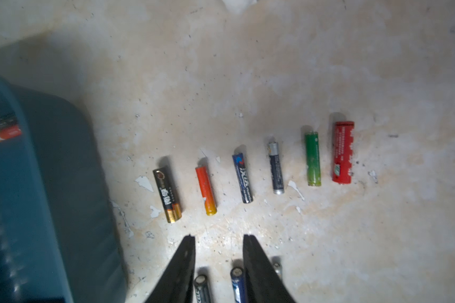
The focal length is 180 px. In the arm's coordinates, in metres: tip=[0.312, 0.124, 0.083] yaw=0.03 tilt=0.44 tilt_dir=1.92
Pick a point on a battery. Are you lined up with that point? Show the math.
Battery: pixel (240, 167)
Going straight down, the gripper lands at: (228, 198)
Gap right in the image ≈ 0.010 m
Gap up in the image ≈ 0.030 m
Image right, in the arm's axes = (cos(yaw), sin(yaw)) = (cos(0.03), sin(0.03)) = (1.000, 0.030)
Image up, in the arm's axes = (-sin(yaw), cos(yaw)) = (-0.030, 1.000)
Move = gap right × image right + gap up × image up = 0.010 × (1.000, 0.030) + 0.030 × (-0.030, 1.000) = (0.009, 0.030) m
Goal = tip + move = (0.312, 0.124) + (0.009, 0.030) = (0.321, 0.154) m
Length of the move = √(0.009² + 0.030²) = 0.031 m
Lined up (within 0.02 m)? 0.031 ≥ 0.02, so no
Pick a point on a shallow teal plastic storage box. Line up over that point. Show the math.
Shallow teal plastic storage box: pixel (35, 245)
Going straight down, the gripper lands at: (228, 198)
Gap right in the image ≈ -0.211 m
Gap up in the image ≈ -0.058 m
Image right, in the arm's axes = (cos(yaw), sin(yaw)) = (cos(0.03), sin(0.03)) = (1.000, 0.030)
Image up, in the arm's axes = (-sin(yaw), cos(yaw)) = (-0.030, 1.000)
Move = gap right × image right + gap up × image up = -0.211 × (1.000, 0.030) + (-0.058) × (-0.030, 1.000) = (-0.209, -0.064) m
Goal = tip + move = (0.312, 0.124) + (-0.209, -0.064) = (0.103, 0.060) m
Length of the move = √((-0.209)² + (-0.064)²) = 0.219 m
Lined up before the move (within 0.02 m)? 0.219 ≥ 0.02, so no
